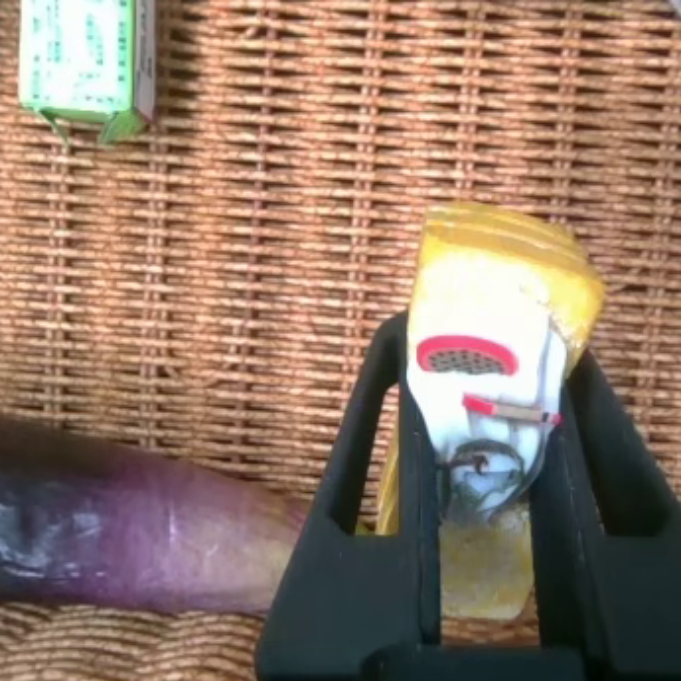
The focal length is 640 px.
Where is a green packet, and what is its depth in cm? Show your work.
Position in the image: (87, 58)
Endpoints: (18, 72), (154, 72)
Span in the image = 154 - 18 = 136 px
True span ≈ 3.2 cm
Depth = focal length × true span / span in the image = 640 × 3.2 / 136 = 15.1 cm
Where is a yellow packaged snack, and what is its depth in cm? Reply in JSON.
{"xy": [492, 338], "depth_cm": 8.6}
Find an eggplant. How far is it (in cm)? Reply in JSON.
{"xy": [36, 524], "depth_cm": 14.6}
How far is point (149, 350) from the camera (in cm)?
18.6
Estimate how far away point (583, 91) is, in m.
0.182
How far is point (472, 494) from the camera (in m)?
0.095
